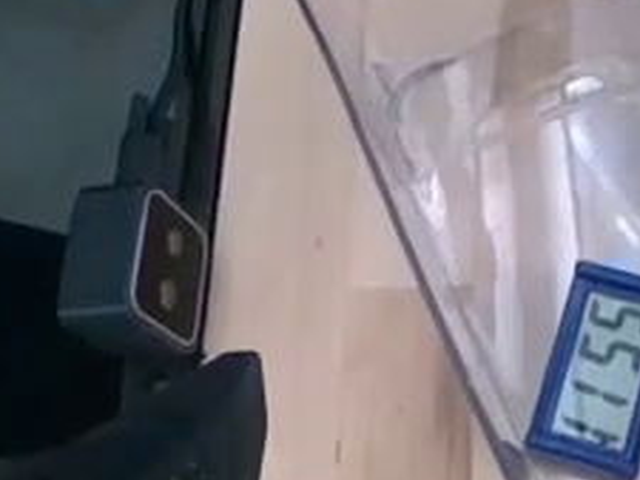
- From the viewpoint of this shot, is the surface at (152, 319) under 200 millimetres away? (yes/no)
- No.
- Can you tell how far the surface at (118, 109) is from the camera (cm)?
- 145.4 centimetres.
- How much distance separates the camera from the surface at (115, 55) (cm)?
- 150.0 centimetres.
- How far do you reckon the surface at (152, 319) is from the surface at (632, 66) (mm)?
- 194 millimetres.
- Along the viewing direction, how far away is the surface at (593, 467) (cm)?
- 26.6 centimetres.
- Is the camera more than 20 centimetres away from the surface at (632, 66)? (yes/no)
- Yes.
